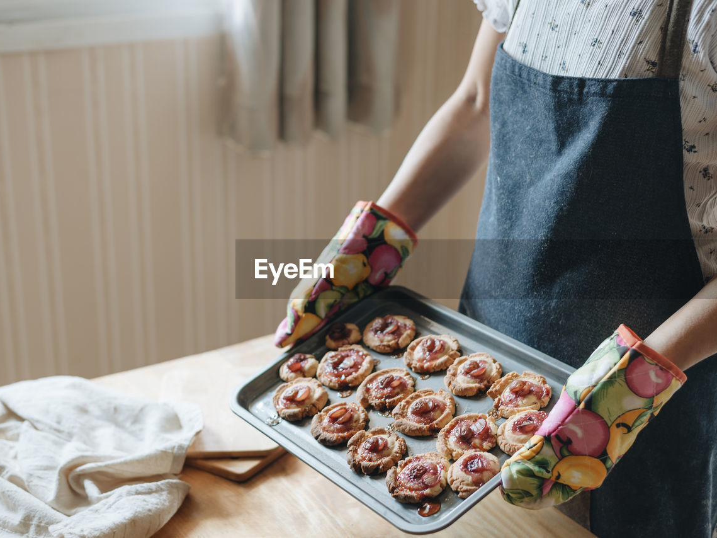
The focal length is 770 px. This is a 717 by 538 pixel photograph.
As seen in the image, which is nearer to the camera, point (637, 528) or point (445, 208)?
point (637, 528)

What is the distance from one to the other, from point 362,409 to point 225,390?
31 cm

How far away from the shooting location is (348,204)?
235 cm

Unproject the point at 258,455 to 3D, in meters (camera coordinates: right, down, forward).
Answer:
(-0.13, 0.24, 1.02)

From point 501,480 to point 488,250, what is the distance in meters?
0.43

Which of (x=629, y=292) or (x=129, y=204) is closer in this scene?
(x=629, y=292)

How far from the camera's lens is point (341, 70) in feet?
6.70

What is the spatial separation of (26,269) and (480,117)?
1220mm

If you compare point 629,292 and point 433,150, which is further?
point 433,150

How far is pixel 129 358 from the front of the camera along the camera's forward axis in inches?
82.6

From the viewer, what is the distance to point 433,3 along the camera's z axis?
2.28 metres

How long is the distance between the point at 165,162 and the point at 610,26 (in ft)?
4.37

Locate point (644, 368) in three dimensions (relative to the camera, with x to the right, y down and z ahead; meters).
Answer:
(0.28, 0.10, 0.76)

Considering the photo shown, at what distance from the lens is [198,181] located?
6.72ft

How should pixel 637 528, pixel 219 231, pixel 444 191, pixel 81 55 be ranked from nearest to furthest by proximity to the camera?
pixel 637 528, pixel 444 191, pixel 81 55, pixel 219 231

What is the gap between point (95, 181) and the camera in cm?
189

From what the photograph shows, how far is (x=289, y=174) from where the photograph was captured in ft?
7.18

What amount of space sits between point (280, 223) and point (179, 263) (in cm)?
32

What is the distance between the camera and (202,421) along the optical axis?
41.8 inches

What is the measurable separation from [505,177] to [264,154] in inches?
41.9

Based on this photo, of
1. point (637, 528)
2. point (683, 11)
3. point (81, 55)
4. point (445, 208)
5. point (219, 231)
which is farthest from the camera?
point (445, 208)

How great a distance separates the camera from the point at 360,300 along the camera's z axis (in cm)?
113

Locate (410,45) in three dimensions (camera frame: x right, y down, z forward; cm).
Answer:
(16, -67, 230)
